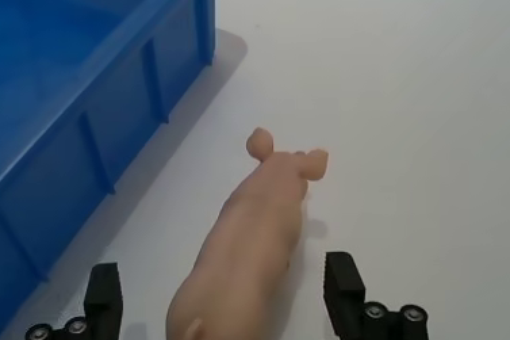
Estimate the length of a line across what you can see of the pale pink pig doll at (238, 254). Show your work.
Physical size ≈ 3.0 cm
Opposite edges: (202, 242), (287, 272)
Apparent size = √((287 - 202)² + (272 - 242)²) = 90 px
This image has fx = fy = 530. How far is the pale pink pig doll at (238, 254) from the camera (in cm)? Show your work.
Distance = focal length × physical size / apparent size = 530 × 3.0 / 90 = 17.7 cm
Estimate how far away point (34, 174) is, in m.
0.180
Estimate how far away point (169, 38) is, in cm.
23.8
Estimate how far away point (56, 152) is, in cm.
18.7
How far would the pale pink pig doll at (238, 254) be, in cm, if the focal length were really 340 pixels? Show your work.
Distance = focal length × physical size / apparent size = 340 × 3.0 / 90 = 11.3 cm
